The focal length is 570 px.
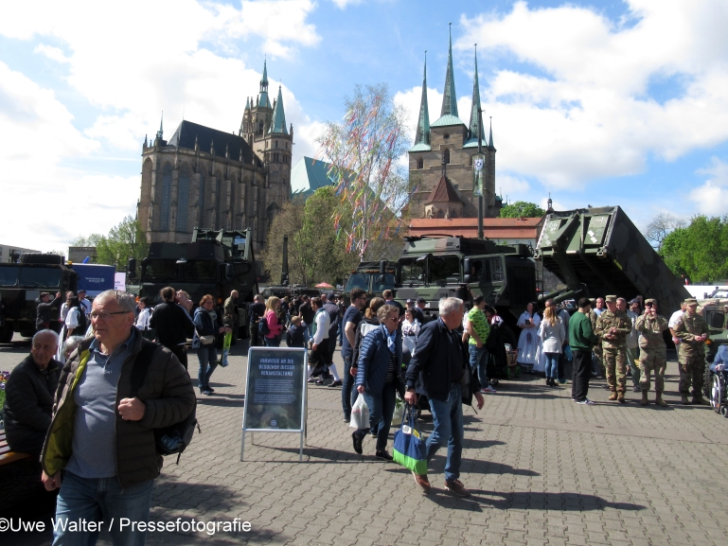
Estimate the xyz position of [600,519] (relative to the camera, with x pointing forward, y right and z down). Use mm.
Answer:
(4626, 1907, 1983)

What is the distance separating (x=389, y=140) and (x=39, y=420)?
33999 millimetres

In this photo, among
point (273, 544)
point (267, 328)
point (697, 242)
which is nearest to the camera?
point (273, 544)

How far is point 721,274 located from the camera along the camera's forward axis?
61.5 metres

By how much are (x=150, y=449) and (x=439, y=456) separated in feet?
14.1

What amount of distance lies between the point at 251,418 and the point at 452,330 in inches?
98.2

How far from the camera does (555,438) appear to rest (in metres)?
7.36

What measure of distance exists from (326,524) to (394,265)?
13.2 metres

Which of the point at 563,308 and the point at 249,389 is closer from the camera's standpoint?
the point at 249,389

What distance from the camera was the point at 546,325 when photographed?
1167cm

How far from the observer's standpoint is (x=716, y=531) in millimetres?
4417

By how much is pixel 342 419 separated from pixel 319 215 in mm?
40693

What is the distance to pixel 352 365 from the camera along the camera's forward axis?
698 centimetres

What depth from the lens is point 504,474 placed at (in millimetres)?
5777

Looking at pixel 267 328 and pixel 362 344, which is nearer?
pixel 362 344

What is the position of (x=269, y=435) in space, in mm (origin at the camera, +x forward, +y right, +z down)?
(7364, -1216, 2092)

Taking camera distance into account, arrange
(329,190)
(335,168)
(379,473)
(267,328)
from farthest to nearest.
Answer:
1. (329,190)
2. (335,168)
3. (267,328)
4. (379,473)

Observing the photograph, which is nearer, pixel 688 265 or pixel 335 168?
pixel 335 168

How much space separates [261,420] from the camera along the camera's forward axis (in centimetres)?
635

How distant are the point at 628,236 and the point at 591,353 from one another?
6.34m

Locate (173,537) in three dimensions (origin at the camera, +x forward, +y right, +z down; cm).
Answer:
(410, -136, 190)

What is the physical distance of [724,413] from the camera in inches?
356

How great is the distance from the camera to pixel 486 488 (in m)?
5.34
